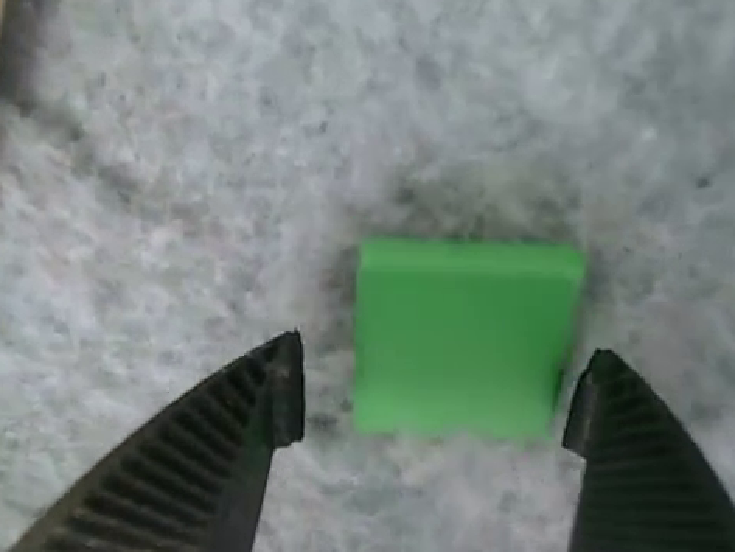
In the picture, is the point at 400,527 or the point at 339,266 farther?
the point at 400,527

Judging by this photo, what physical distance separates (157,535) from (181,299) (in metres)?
0.05

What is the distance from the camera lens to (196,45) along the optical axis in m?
0.10

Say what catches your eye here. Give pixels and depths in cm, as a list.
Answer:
- green square [466, 333]: 11.5 cm

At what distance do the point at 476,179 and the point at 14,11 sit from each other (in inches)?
2.84

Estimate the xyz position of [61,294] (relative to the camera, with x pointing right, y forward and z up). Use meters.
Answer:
(-0.053, 0.122, -0.003)

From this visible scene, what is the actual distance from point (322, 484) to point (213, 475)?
5.5 centimetres

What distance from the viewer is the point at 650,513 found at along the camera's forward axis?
0.09 m

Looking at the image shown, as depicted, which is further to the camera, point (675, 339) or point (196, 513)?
point (675, 339)

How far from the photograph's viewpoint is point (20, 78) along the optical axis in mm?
103

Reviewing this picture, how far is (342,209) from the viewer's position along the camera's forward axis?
11.3 cm

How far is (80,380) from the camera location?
131mm

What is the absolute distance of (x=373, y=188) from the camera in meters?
0.11

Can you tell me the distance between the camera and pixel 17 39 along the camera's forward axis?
0.330ft

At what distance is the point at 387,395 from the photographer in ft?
0.40

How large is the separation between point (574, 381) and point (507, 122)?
0.168ft

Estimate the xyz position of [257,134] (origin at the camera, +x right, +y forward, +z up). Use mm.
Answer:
(-17, 107, 22)

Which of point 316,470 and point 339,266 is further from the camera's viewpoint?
point 316,470
